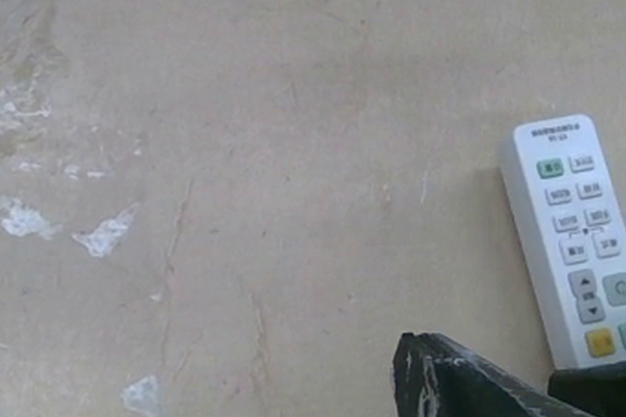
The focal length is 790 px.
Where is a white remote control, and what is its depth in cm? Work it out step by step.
Location: (570, 222)
Edges: (526, 256), (624, 228)
Size in the image = √((624 - 526)² + (256 - 228)²) = 102 px
Real size ≈ 3.9 cm
Distance from the camera = focal length × real size / size in the image = 790 × 3.9 / 102 = 30.2 cm
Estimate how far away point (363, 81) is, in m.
0.358
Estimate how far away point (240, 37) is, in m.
0.361
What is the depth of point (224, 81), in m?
0.356
